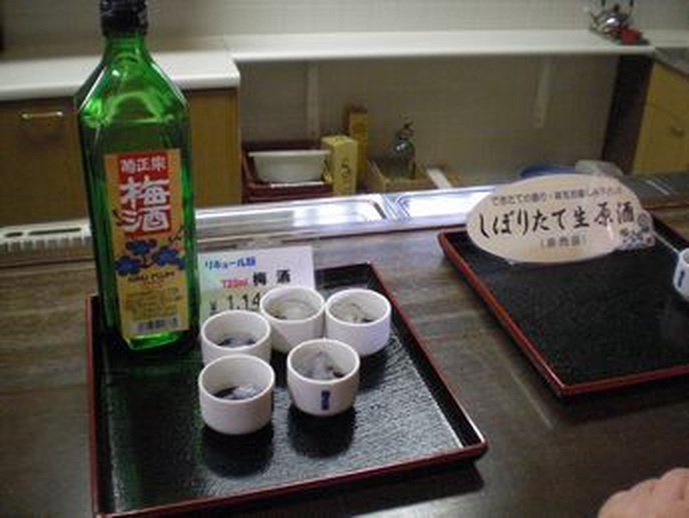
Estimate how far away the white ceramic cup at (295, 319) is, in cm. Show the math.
Edge pixels: (286, 284), (286, 353)
Actual size ≈ 5.8 cm
Apparent size = 353 - 284 = 69 px
Focal length ≈ 760 px
Depth = focal length * actual size / apparent size = 760 * 5.8 / 69 = 63.9 cm
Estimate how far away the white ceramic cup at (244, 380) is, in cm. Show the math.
Edge pixels: (236, 354), (236, 435)
Actual size ≈ 6.0 cm
Apparent size = 435 - 354 = 81 px
Depth = focal length * actual size / apparent size = 760 * 6.0 / 81 = 56.3 cm
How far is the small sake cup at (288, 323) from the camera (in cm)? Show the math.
Edge pixels: (286, 284), (286, 353)
Actual size ≈ 5.8 cm
Apparent size = 353 - 284 = 69 px
Depth = focal length * actual size / apparent size = 760 * 5.8 / 69 = 63.9 cm
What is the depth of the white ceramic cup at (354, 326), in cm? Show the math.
Edge pixels: (361, 288), (361, 357)
Actual size ≈ 5.9 cm
Apparent size = 357 - 288 = 69 px
Depth = focal length * actual size / apparent size = 760 * 5.9 / 69 = 65.0 cm
